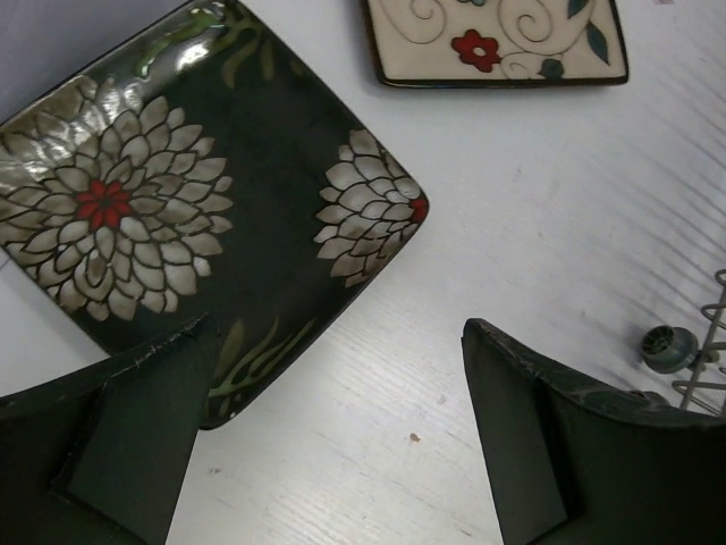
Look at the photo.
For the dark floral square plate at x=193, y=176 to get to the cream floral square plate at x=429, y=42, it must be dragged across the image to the right.
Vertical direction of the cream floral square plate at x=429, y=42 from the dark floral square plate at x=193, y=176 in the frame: up
